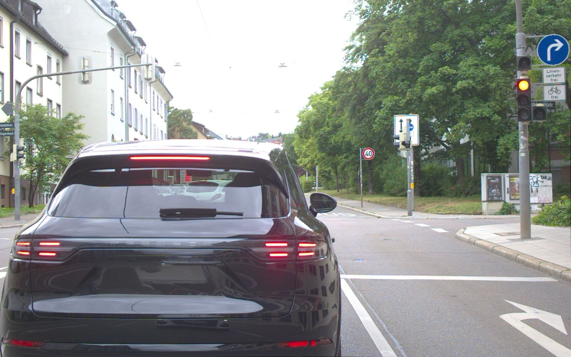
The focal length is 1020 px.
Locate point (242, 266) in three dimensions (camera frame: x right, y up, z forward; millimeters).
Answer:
(-215, -480, 5362)

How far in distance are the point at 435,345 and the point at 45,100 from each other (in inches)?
2142

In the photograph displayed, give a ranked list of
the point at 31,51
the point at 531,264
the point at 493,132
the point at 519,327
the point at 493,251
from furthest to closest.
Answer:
the point at 31,51 → the point at 493,132 → the point at 493,251 → the point at 531,264 → the point at 519,327

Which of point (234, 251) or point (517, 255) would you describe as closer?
point (234, 251)

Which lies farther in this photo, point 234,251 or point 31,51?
point 31,51

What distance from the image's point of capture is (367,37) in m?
53.7

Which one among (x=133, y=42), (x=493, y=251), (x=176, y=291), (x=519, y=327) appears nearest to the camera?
(x=176, y=291)

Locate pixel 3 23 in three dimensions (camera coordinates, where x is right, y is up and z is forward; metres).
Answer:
(-14.10, 7.53, 51.20)

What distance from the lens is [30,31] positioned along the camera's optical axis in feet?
188

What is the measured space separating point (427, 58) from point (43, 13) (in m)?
29.9

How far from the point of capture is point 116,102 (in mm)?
68502

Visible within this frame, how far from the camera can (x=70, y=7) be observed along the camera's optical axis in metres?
68.6

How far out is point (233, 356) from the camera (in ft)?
17.4

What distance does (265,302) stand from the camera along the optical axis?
5428 millimetres

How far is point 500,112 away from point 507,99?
0.86 metres

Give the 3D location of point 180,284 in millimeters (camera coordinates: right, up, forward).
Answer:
(-539, -567, 5321)

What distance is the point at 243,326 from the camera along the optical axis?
5.42 metres

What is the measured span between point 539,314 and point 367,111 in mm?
46675

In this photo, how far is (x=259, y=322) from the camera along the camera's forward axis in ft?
18.1

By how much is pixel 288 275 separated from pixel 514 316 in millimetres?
5784

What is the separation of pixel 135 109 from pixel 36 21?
809 inches

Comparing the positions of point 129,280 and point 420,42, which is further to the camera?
point 420,42

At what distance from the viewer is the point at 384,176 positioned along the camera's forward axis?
250ft
